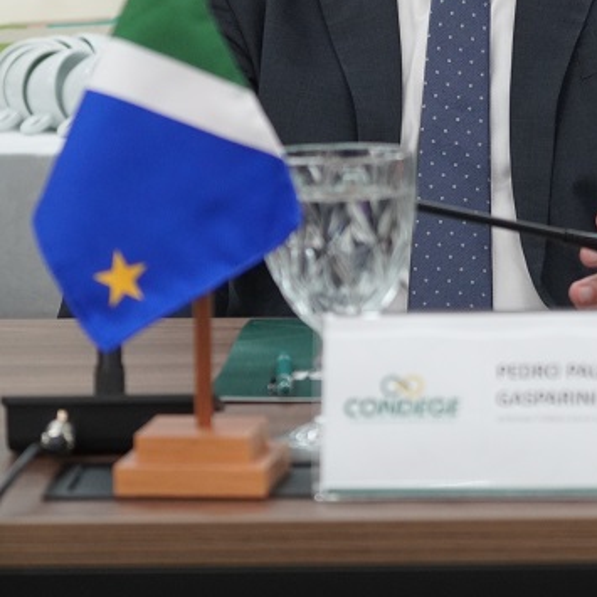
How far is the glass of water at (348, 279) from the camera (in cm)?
225.0
